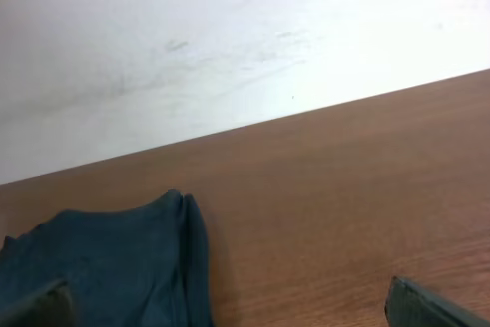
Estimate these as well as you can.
Prompt: how far ahead of the gripper tips is the cloth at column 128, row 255 along its axis
Give it in centimetres. Number only.
Response: 19.4

Prompt: What lateral offset do the fingertips have to make up to be aligned with the cloth (centimetres)? Number only. Use signs: + is right.
Response: -10.7

